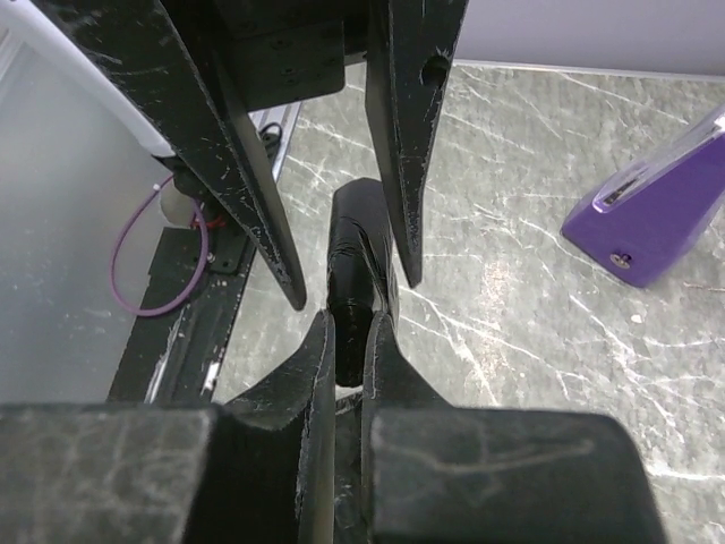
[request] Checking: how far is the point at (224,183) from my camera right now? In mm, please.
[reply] 126 millimetres
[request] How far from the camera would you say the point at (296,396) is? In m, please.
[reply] 0.081 metres
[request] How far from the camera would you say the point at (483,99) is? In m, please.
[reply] 0.586 metres
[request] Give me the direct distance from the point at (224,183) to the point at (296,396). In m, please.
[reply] 0.071 metres
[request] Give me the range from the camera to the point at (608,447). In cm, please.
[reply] 3.2 centimetres
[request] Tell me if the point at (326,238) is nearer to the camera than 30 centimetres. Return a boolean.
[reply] False
